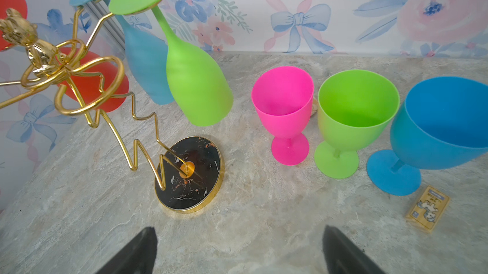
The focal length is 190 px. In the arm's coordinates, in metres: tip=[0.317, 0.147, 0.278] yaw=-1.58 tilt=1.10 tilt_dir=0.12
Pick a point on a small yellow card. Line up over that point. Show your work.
Small yellow card: at (427, 208)
Spot straight below the gripper: (279, 262)
Gap right in the picture ≈ 0.218 m
Gap up in the picture ≈ 0.056 m
Picture right, in the arm's axes = (cos(yaw), sin(yaw)) = (cos(-1.58), sin(-1.58)) = (-0.009, -1.000)
Picture up, in the arm's axes = (-sin(yaw), cos(yaw)) = (1.000, -0.009)
Move = gap right * picture right + gap up * picture up = 0.218 * (-0.009, -1.000) + 0.056 * (1.000, -0.009) = (0.054, -0.219) m
Goal = tip + move = (0.317, 0.147) + (0.054, -0.219) = (0.371, -0.072) m
Length of the move = sqrt(0.054^2 + (-0.219)^2) = 0.226 m
Lined up to begin with (within 0.02 m)? 0.226 >= 0.02, so no
